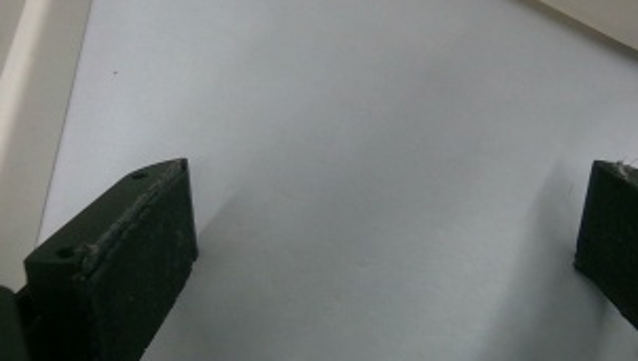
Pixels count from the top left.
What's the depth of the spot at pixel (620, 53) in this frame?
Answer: 121 mm
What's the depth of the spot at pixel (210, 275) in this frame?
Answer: 106 mm
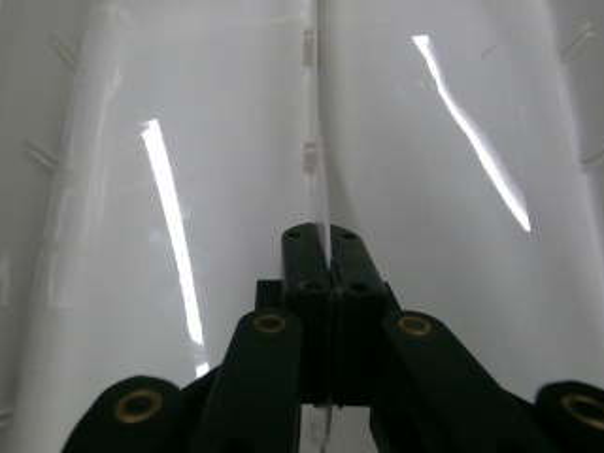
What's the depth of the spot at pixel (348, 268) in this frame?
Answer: 88 mm
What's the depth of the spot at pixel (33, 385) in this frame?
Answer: 158 mm
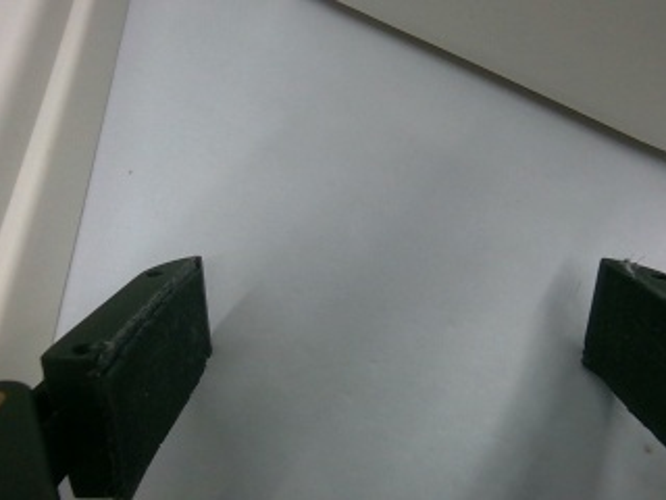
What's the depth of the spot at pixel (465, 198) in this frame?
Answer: 121 mm
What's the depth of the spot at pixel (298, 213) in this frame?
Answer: 121 mm
